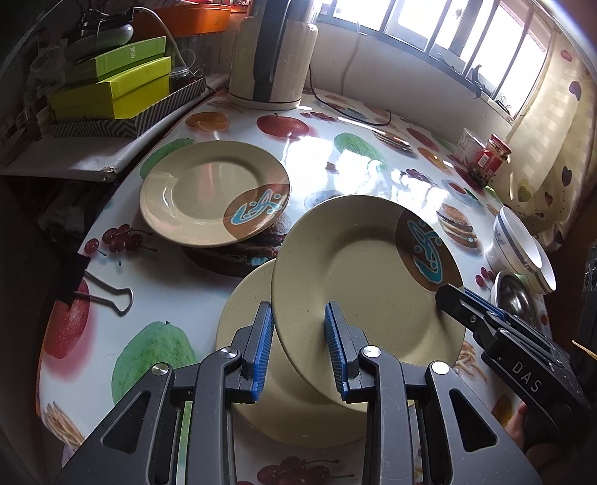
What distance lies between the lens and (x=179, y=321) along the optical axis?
0.144 meters

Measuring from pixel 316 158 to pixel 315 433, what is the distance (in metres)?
0.293

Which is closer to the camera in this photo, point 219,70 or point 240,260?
point 240,260

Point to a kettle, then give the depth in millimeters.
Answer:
(273, 55), 226 millimeters

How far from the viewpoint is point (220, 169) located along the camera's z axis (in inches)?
8.76

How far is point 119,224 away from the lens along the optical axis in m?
0.172

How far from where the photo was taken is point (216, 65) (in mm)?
462

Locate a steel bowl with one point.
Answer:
[512,294]

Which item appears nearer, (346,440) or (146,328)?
(346,440)

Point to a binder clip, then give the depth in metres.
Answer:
[108,294], 0.136 metres

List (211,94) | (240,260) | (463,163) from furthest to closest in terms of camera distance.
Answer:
(463,163) > (211,94) > (240,260)

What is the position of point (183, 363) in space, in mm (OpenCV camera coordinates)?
(-77, 78, 128)

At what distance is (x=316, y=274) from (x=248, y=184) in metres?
0.129

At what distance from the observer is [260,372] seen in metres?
0.074

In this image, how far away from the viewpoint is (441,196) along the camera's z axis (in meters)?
0.317

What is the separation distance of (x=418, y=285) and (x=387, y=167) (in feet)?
0.762

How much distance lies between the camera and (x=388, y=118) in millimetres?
483

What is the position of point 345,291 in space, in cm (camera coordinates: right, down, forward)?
(3.0, 2.6, 13.7)

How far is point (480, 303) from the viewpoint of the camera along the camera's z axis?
0.359 feet

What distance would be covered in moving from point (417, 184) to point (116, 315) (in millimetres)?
405
